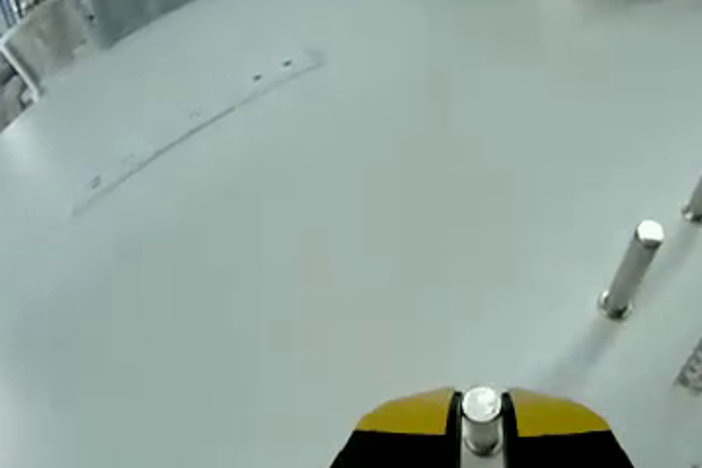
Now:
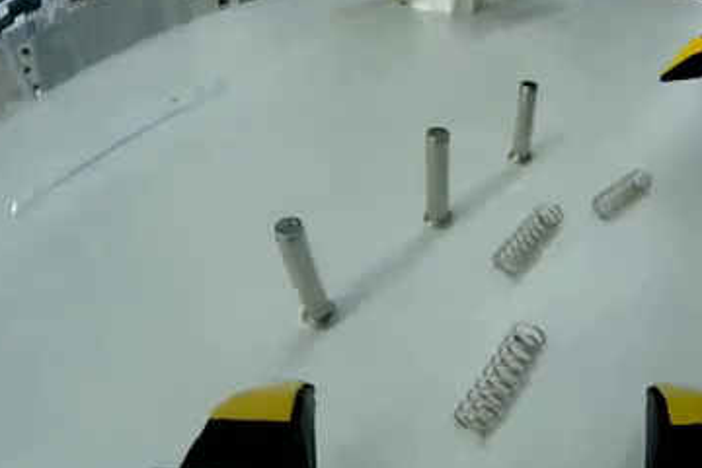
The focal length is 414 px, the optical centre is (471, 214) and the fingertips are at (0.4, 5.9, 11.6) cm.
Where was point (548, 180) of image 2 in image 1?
out of view
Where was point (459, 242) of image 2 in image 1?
[635, 339]
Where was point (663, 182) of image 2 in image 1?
out of view
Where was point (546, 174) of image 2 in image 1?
out of view
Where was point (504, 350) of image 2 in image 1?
out of view
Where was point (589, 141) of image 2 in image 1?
out of view
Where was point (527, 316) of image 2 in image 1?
out of view
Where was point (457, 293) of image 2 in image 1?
[643, 411]
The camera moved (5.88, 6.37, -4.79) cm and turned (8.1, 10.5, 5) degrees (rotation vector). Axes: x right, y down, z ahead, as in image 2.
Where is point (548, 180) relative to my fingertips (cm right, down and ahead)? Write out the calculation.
In image 1: out of view, so can't triangulate
Depth by eye ≈ 27.5 cm
Right of the camera = (x - centre x) · depth / focal length = (548 - 471) · 27.5 / 414 = 5.1 cm
Down from the camera = (y - centre y) · depth / focal length = (180 - 214) · 27.5 / 414 = -2.3 cm
From the fingertips = (right, down, depth) - fingertips = (5.1, -2.3, 27.5) - (0.4, 5.9, 11.6) = (4.7, -8.2, 15.9) cm
Would the fingertips close on that exact spot? no
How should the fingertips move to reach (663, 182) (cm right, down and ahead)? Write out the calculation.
In image 1: out of view, so can't triangulate
Depth by eye ≈ 28.0 cm
Right of the camera ≈ 14.1 cm
Down from the camera ≈ -2.3 cm
From the fingertips = (right, down, depth) - fingertips = (14.1, -2.3, 28.0) - (0.4, 5.9, 11.6) = (13.7, -8.2, 16.4) cm
Would the fingertips close on that exact spot? no
